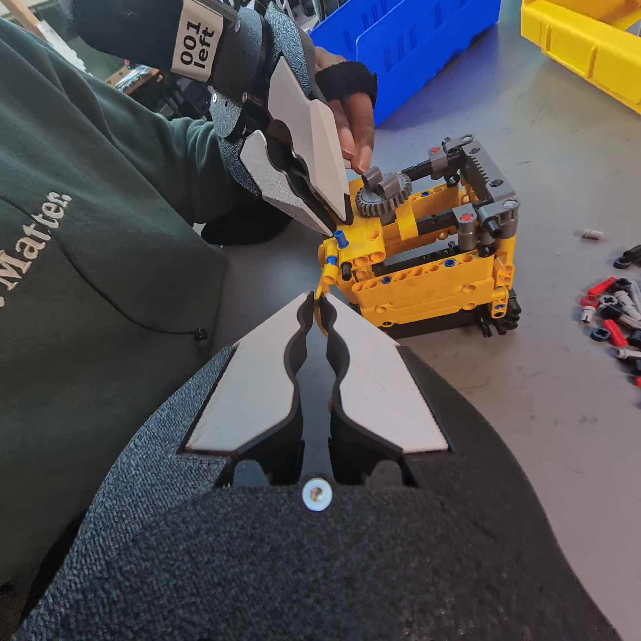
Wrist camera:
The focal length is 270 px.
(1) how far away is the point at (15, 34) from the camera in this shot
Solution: Depth: 24.1 cm.
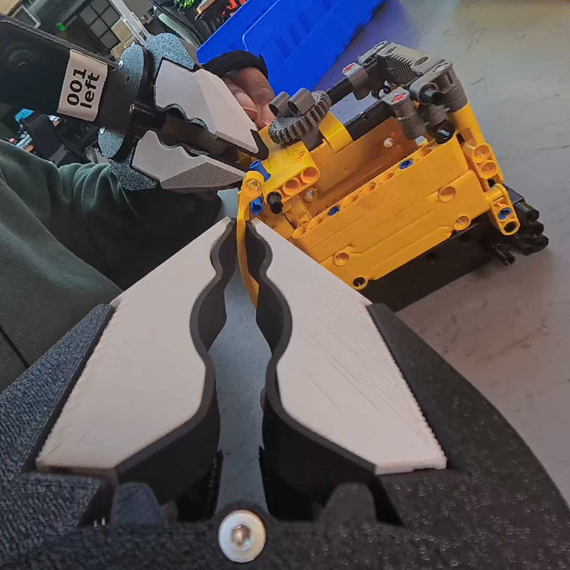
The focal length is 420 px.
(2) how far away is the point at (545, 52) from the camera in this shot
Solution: Depth: 29.1 cm.
